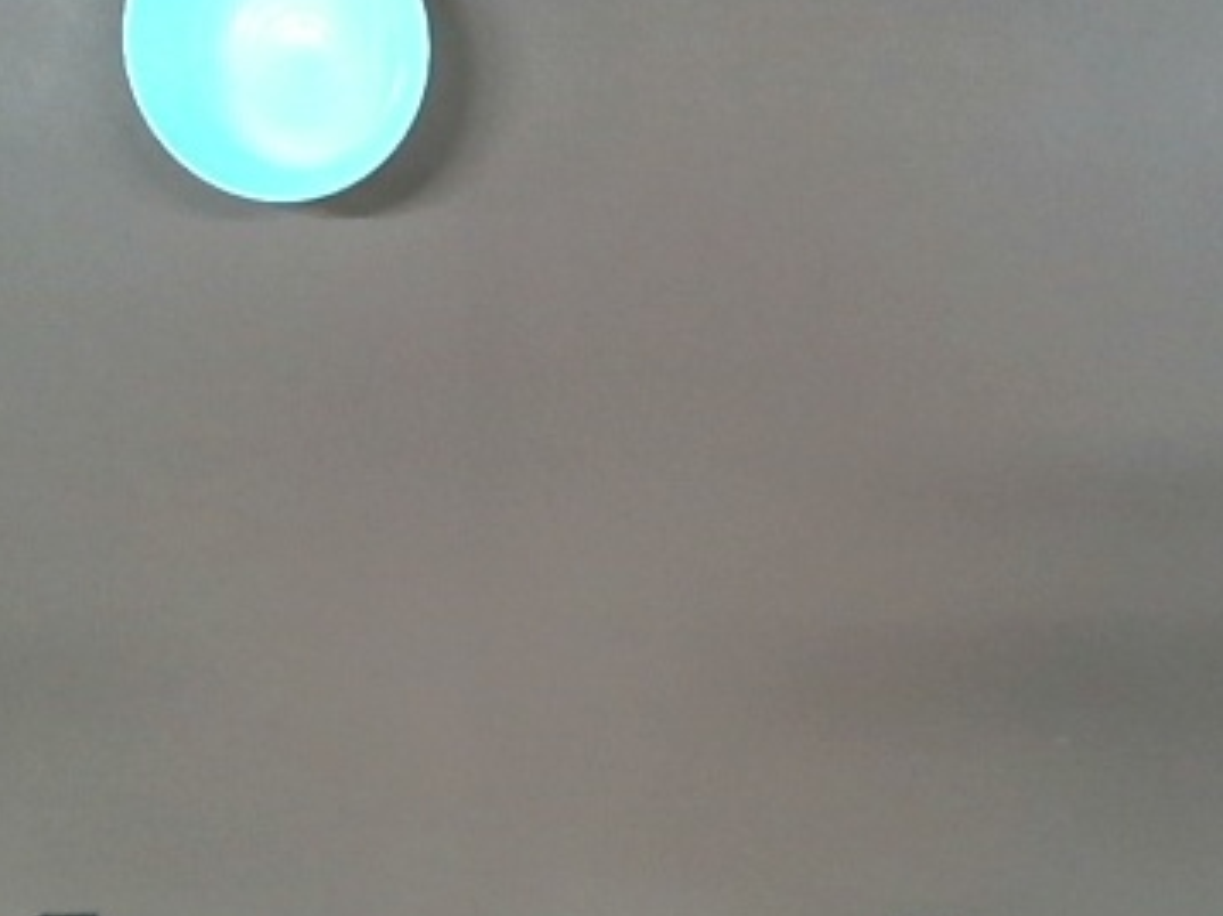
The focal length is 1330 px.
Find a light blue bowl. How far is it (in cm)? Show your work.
Location: (278, 32)
Edges: (124, 41), (428, 41)
Size in pixels = 428 - 124 = 304 px
Actual size ~ 11.9 cm
Depth = focal length * actual size / size in pixels = 1330 * 11.9 / 304 = 52.1 cm
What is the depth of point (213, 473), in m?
0.60
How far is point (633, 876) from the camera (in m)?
0.64
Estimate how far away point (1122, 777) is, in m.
0.62
